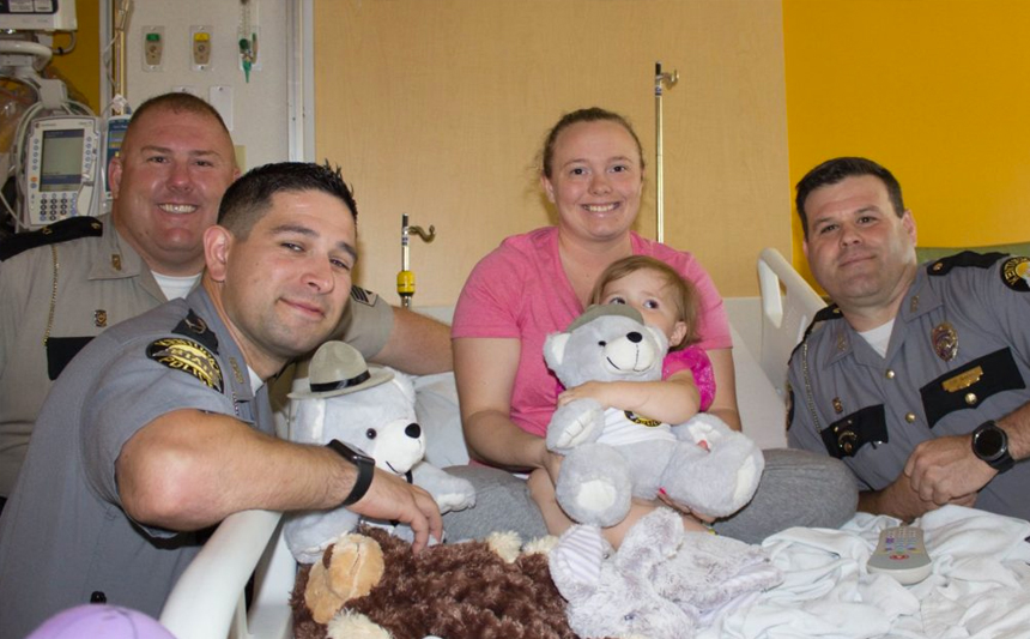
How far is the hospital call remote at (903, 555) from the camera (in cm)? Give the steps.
Endpoints: (866, 563), (932, 563)
True size ≈ 11.4 cm
Size in the image = 932 − 866 = 66 px
Focal length ≈ 920 px
Distance = focal length × true size ÷ size in the image = 920 × 11.4 ÷ 66 = 158.9 cm
